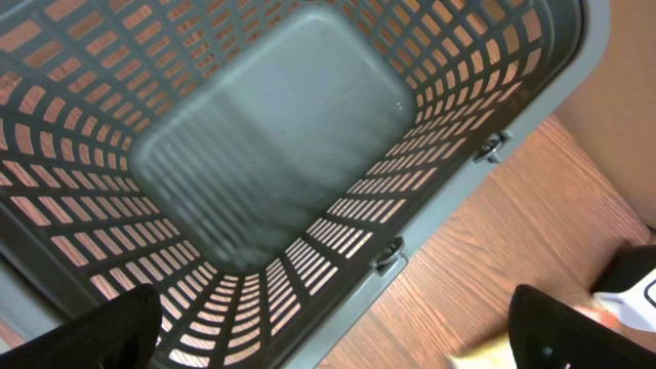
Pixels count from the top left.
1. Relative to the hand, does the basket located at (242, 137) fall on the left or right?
left
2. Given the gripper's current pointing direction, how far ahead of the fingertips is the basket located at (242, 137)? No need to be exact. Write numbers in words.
thirty-six centimetres
